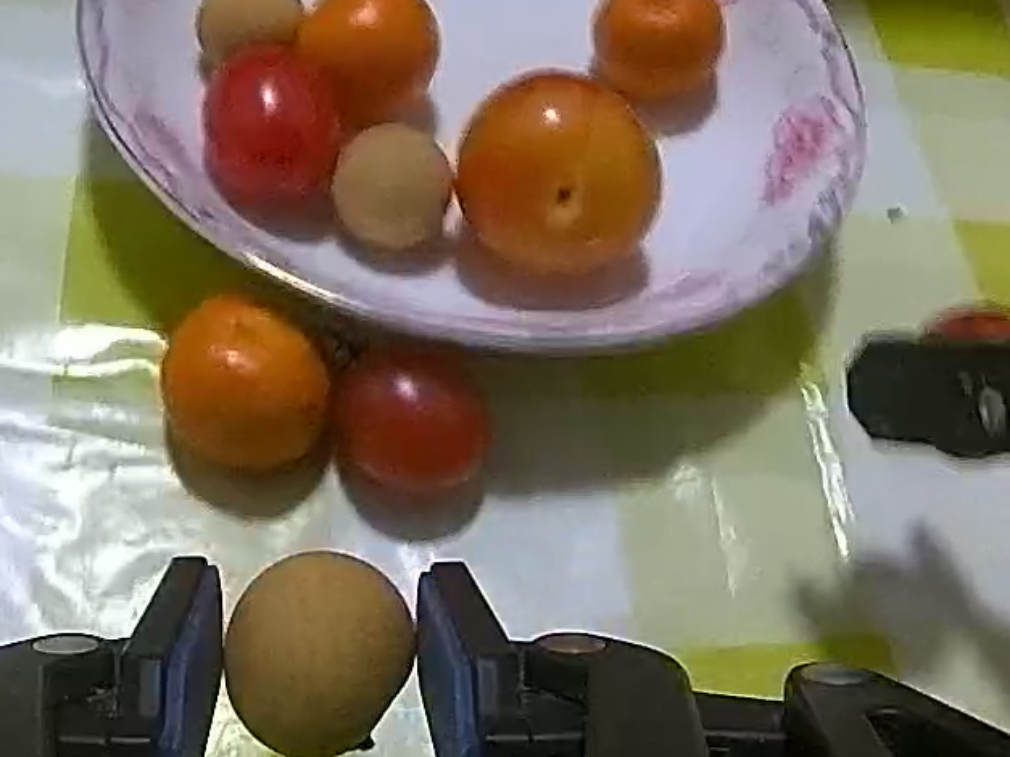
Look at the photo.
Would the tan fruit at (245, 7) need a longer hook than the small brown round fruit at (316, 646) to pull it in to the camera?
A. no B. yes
B
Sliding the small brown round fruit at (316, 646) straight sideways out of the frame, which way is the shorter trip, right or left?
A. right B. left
B
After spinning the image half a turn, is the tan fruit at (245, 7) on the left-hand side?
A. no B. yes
A
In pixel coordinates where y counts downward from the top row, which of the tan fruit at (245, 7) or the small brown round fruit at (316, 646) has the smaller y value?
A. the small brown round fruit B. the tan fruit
B
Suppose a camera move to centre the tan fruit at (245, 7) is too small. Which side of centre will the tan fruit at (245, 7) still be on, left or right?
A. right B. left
B
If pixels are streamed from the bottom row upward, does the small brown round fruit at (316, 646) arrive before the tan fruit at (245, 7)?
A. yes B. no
A
